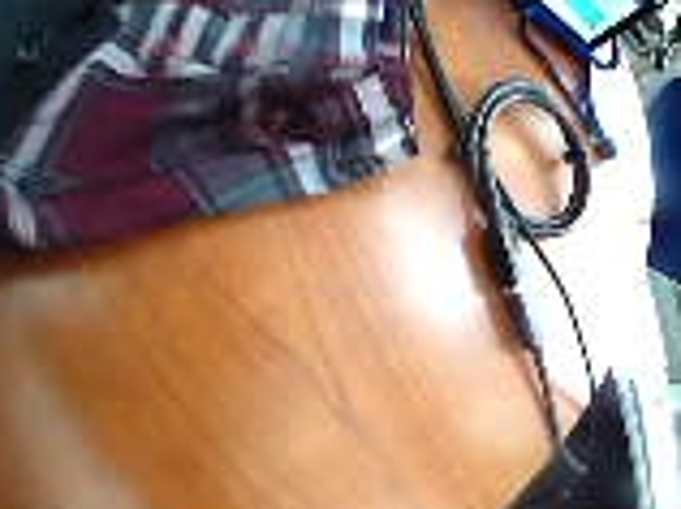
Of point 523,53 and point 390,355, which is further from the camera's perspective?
point 523,53

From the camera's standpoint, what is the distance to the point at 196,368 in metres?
0.118

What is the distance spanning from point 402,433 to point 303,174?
0.117 metres

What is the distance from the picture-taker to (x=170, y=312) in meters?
0.119

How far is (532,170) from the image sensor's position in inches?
7.06

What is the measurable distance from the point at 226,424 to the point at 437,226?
0.124m

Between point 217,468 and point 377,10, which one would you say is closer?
point 217,468

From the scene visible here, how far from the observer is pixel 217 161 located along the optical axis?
126mm

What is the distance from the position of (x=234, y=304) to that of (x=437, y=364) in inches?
3.55

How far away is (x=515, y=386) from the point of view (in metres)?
0.151

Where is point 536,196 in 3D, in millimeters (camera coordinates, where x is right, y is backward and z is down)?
(115, -176, -38)

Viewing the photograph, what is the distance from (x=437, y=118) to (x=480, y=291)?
9.3cm

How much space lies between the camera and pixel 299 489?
11.9 cm

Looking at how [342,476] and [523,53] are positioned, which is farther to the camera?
[523,53]

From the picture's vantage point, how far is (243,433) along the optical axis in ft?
0.387

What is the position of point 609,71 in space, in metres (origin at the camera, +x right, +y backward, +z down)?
(0.244, -0.230, -0.190)

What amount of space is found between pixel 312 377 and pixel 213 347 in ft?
0.129

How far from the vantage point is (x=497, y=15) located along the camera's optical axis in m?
0.203

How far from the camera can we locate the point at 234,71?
0.440ft

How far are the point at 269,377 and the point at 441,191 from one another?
11.4 cm

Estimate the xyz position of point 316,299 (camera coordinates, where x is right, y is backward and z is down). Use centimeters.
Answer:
(-1.0, -13.3, 1.8)
